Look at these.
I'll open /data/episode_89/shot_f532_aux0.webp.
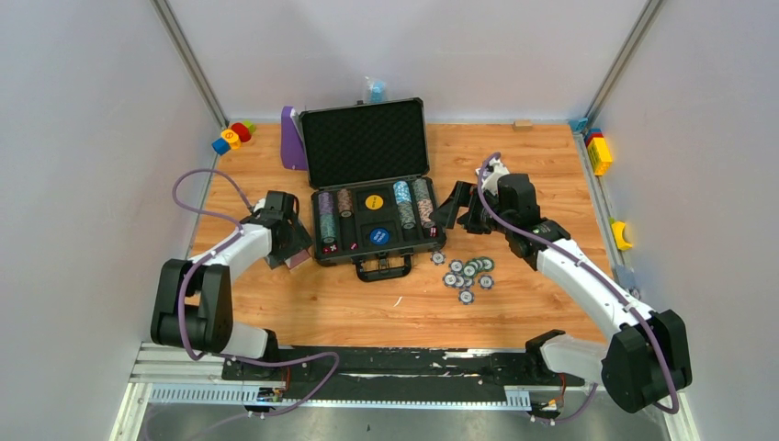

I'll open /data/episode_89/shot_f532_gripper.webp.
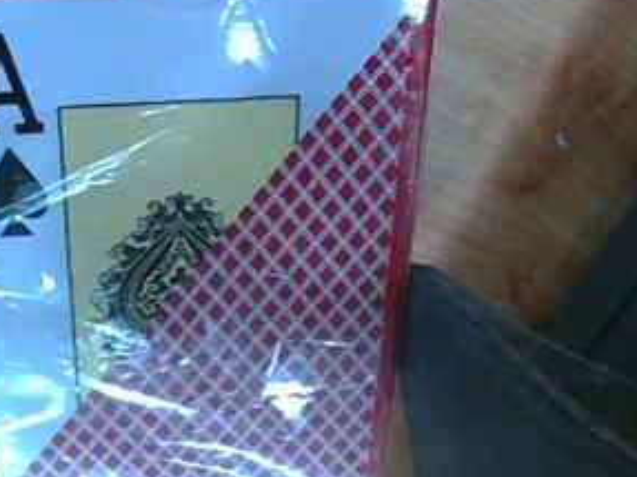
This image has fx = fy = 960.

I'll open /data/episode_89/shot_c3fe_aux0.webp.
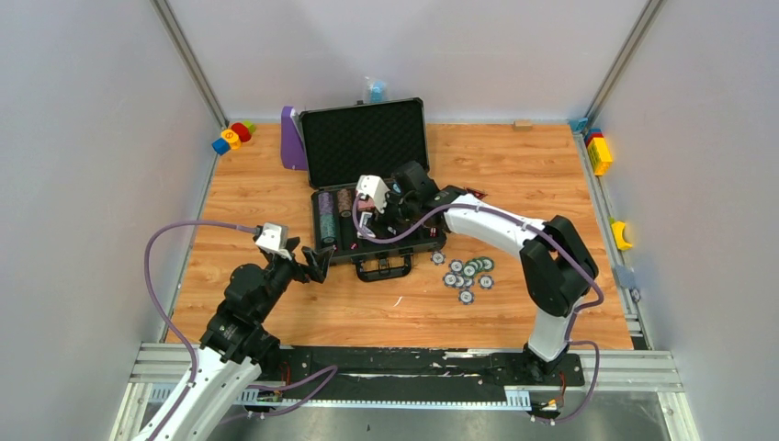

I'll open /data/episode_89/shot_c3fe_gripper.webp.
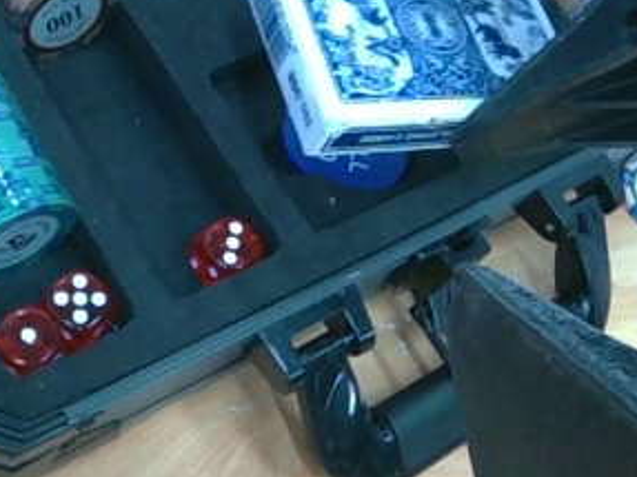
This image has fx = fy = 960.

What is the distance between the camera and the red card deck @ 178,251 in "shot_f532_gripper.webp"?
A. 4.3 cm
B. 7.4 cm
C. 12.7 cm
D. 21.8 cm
C
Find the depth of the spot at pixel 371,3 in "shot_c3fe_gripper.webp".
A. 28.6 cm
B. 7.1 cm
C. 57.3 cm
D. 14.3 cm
A
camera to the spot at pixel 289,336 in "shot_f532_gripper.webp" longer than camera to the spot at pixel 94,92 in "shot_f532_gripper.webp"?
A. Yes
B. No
A
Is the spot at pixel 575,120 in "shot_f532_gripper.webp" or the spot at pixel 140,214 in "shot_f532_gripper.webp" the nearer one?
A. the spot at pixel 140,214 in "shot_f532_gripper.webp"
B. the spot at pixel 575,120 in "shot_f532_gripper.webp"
A
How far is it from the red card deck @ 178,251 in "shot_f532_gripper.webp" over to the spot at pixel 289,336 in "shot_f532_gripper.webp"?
2.2 cm
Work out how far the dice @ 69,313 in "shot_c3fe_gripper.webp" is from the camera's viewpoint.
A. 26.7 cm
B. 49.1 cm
A
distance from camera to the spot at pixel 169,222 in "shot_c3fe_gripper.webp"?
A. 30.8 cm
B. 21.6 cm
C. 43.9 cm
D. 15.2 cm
A
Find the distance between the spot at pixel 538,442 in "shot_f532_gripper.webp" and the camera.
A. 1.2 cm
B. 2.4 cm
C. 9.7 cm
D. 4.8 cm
C
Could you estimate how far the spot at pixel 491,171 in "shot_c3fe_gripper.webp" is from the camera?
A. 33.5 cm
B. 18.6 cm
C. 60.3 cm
A
